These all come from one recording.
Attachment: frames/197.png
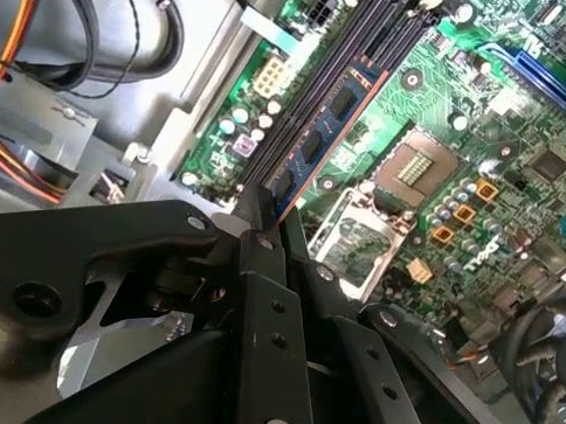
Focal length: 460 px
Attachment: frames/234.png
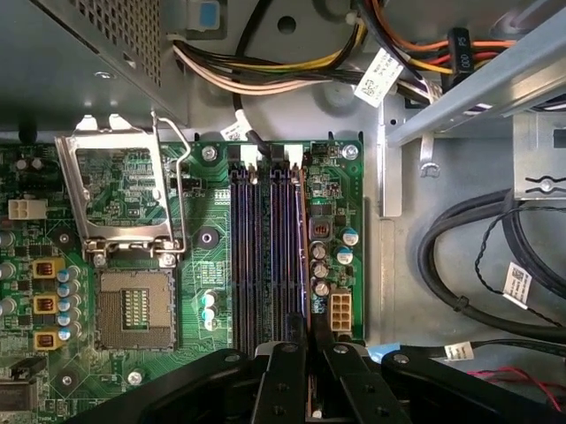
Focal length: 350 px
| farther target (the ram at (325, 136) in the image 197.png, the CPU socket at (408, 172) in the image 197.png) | The CPU socket |
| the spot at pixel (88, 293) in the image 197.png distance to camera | 8.6 cm |
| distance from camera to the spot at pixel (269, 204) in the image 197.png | 14.9 cm |
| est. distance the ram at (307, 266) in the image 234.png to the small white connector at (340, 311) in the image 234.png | 3.2 cm |
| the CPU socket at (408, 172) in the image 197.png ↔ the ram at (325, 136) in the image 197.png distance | 15.2 cm |
